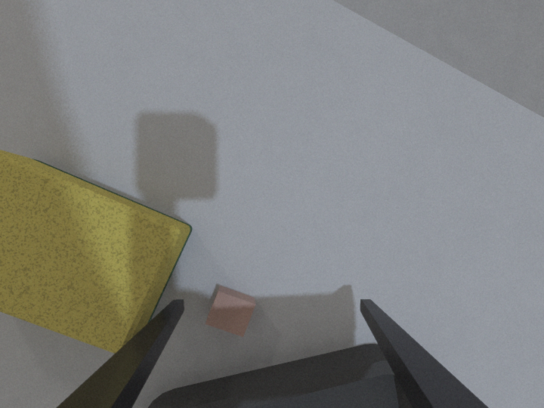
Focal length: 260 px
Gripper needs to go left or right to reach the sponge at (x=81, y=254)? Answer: left
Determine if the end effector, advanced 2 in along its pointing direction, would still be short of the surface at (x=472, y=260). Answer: No
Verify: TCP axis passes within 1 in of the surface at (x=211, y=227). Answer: No
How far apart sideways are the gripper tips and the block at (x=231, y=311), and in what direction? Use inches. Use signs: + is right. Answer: -1
